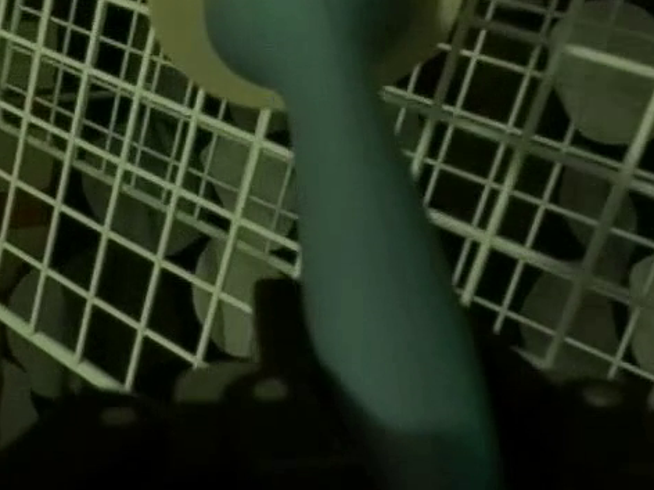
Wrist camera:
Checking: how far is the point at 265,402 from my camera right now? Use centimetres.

Around 12.6 cm.

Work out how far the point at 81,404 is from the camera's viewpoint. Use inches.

Around 4.8 in.

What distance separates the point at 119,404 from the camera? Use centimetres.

Around 12.3 cm.

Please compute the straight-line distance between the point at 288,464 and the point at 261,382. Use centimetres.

Around 2.5 cm.

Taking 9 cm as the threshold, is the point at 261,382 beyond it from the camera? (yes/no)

Yes.

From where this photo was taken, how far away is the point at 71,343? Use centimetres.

Around 77.1 cm.

